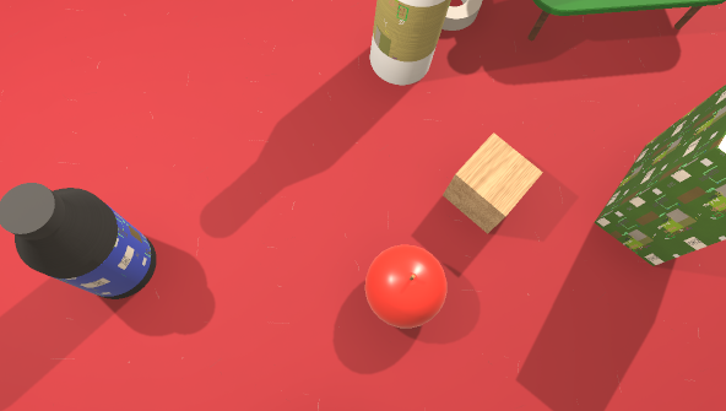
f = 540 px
> camera to the bottle at x=77, y=239 distance pls
Reply in plain English.
The bottle at x=77, y=239 lies at roughly 33.0 cm from the camera.
> Tell which is farther away: the point at x=38, y=326 or the point at x=4, y=36. Reply in plain English.
Looking at the point at x=38, y=326 and the point at x=4, y=36, the one further back is the point at x=4, y=36.
> Could you estimate how far the cube at x=491, y=183 is from the camera? Reply in plain English.
The z-distance from the camera to the cube at x=491, y=183 is 43.0 cm.
